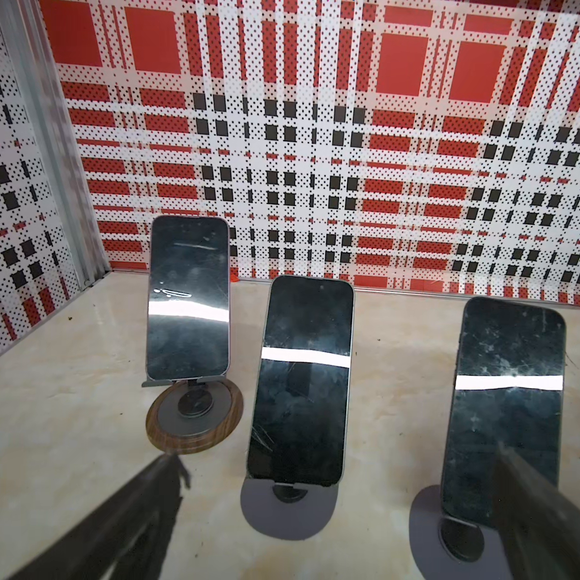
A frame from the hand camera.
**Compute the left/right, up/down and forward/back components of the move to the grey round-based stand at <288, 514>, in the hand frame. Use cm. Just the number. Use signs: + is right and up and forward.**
(-3.6, -18.8, 10.0)

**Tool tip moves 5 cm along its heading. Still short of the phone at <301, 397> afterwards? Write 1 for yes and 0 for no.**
1

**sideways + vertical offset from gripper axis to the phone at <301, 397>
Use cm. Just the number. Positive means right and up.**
(-2.2, -9.3)

